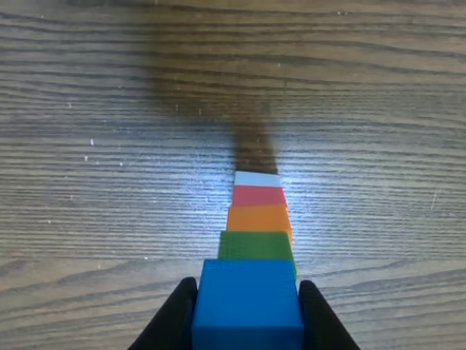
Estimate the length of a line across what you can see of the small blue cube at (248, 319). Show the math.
Physical span ≈ 2.4 cm
Opposite edges: (194, 319), (301, 319)
Span in the image = 301 - 194 = 107 px
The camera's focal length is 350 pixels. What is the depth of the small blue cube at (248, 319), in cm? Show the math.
Distance = focal length * physical span / span in the image = 350 * 2.4 / 107 = 7.9 cm
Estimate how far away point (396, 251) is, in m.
0.23
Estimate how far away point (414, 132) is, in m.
0.20
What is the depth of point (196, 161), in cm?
20.3
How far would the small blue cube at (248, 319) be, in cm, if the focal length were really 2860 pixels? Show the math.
Distance = focal length * physical span / span in the image = 2860 * 2.4 / 107 = 64.1 cm
